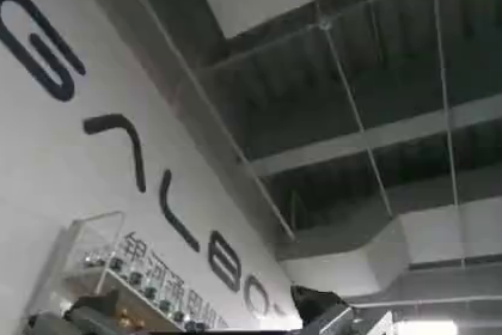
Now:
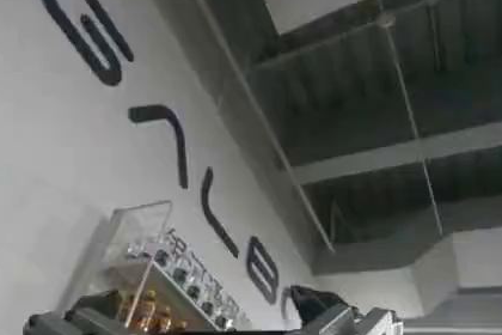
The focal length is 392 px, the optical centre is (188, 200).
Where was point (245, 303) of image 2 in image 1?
[208, 294]
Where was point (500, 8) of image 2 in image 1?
[429, 4]
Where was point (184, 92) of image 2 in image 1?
[137, 95]
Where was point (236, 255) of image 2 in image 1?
[197, 250]
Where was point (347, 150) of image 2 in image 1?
[300, 142]
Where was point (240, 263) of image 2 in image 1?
[202, 257]
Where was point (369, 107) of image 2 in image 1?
[319, 99]
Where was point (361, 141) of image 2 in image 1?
[313, 133]
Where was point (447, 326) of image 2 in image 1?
[404, 301]
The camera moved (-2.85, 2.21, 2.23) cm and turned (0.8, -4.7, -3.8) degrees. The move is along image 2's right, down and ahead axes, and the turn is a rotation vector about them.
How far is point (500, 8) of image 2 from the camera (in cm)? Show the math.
Same point in image 1: (429, 4)
Lens distortion: too large to triangulate
Depth ≈ 138.6 cm
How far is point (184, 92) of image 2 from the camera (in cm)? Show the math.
Same point in image 1: (137, 95)
Lens distortion: small
With the camera's turn undone = (137, 95) rotated by (-0.8, 4.7, 3.8) degrees = (176, 99)
Shift in x = 176 - 184 = -8 px, too small to triangulate
Depth ≈ 143.7 cm
